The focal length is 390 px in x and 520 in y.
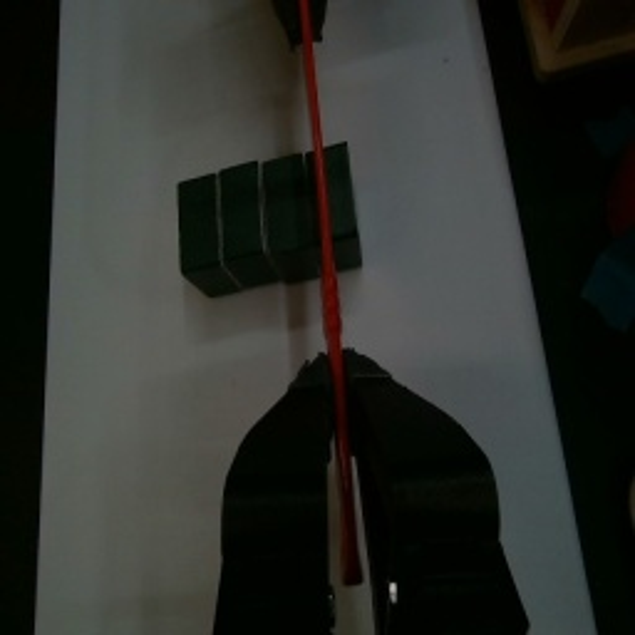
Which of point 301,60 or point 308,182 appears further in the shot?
point 301,60

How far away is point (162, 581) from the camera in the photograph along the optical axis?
19.1cm

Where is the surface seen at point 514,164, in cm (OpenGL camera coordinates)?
(10.2, 6.0, -20.1)

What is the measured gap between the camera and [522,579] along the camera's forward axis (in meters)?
0.17

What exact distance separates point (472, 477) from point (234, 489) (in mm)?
44

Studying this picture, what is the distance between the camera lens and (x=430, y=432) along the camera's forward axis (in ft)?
0.27

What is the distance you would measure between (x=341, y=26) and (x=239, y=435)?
0.614 ft

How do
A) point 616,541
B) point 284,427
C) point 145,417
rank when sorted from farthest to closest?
point 145,417, point 616,541, point 284,427

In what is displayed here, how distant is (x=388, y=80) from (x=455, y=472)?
0.19 metres

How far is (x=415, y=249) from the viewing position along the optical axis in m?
0.20

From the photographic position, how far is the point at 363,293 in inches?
7.91

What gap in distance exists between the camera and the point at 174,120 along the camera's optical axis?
236 millimetres

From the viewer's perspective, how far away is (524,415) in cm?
18.1

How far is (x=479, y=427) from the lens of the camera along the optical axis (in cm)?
18.3

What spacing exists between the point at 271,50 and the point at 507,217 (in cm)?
15.5

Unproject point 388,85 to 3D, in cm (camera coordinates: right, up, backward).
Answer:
(3.9, 9.9, -22.0)

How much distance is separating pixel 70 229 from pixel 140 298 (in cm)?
6.1

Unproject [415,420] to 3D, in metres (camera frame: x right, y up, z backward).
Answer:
(0.021, -0.017, -0.087)

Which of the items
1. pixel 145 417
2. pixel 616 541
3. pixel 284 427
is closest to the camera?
pixel 284 427

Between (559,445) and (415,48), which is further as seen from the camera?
(415,48)

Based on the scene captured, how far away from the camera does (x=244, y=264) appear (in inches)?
7.17

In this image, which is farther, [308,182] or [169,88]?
[169,88]

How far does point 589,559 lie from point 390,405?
0.14m
